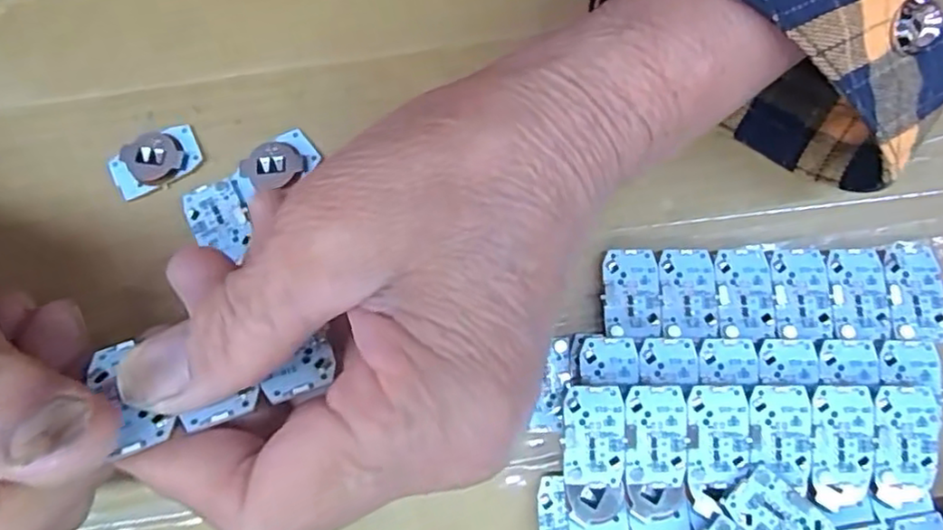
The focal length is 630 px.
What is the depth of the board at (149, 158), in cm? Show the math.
Endpoints: (111, 179), (196, 137)
Physical size ≈ 3.2 cm
Size in pixels = √((196 − 111)² + (179 − 137)²) = 95 px
Depth = focal length × physical size / size in pixels = 630 × 3.2 / 95 = 21.2 cm
